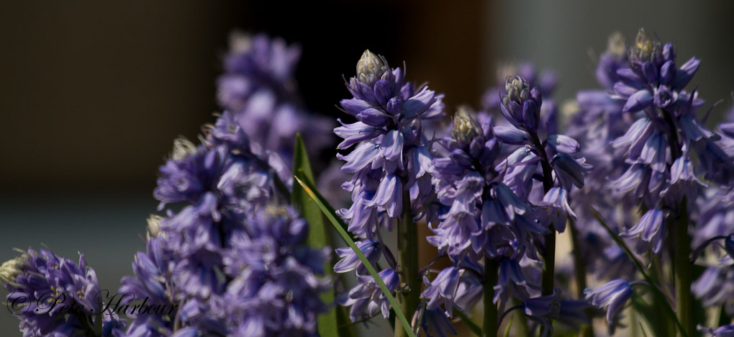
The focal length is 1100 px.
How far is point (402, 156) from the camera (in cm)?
51.1
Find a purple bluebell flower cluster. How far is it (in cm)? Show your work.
Pixel: (384, 164)
Endpoints: (369, 314), (387, 61)
Size in the image = √((387 - 369)² + (314 - 61)²) = 254 px
Physical size ≈ 11.8 cm
Depth = focal length × physical size / size in the image = 1100 × 11.8 / 254 = 51.1 cm
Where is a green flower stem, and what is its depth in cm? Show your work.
Pixel: (550, 235)
Endpoints: (535, 133), (550, 293)
Size in the image = √((550 - 535)² + (293 - 133)²) = 161 px
Physical size ≈ 7.9 cm
Depth = focal length × physical size / size in the image = 1100 × 7.9 / 161 = 54.0 cm
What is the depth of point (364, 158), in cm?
50.8
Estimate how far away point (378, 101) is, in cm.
50.7
